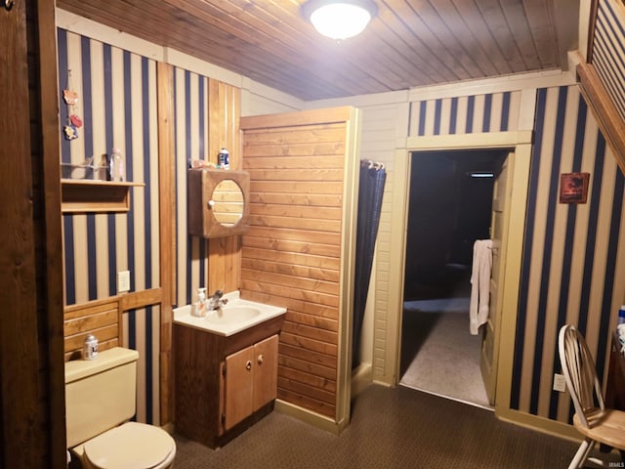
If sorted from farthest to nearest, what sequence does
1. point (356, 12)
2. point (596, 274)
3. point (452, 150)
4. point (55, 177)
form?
1. point (452, 150)
2. point (596, 274)
3. point (356, 12)
4. point (55, 177)

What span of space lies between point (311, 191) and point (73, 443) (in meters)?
1.87

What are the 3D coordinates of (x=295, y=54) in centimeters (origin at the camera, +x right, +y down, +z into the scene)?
(-10, -108, 245)

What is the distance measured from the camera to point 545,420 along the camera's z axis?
2797 mm

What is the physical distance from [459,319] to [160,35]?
4.79 metres

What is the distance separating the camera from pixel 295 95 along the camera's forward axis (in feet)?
11.5

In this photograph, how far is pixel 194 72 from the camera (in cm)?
262

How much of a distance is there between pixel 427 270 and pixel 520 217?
15.5ft

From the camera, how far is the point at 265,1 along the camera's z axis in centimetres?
179

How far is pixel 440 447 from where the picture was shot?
2613 millimetres

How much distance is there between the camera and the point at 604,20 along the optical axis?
4.71ft

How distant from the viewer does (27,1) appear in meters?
0.93

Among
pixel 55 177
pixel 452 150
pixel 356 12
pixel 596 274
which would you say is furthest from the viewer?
pixel 452 150

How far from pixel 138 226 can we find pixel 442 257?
21.6ft

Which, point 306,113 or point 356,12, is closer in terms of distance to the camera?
point 356,12

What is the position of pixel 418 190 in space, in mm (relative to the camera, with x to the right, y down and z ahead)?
(1676, -703, 6477)

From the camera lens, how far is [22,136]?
937 mm

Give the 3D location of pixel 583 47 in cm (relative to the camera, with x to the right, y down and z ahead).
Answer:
(135, -93, 204)

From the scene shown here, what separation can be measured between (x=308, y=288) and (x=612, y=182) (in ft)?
6.58

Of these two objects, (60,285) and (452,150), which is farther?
(452,150)

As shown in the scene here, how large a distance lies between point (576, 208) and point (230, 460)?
264 cm

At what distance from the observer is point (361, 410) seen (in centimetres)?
304
